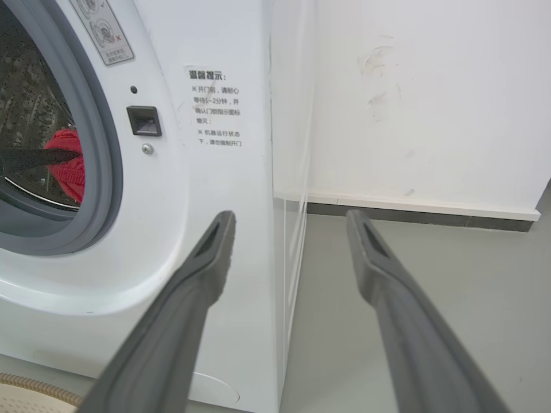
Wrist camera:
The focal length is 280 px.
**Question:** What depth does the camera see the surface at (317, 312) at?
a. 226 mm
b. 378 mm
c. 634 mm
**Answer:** c.

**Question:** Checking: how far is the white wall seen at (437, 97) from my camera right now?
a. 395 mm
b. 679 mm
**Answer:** b.

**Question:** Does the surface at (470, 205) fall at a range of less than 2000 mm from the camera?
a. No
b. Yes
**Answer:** b.

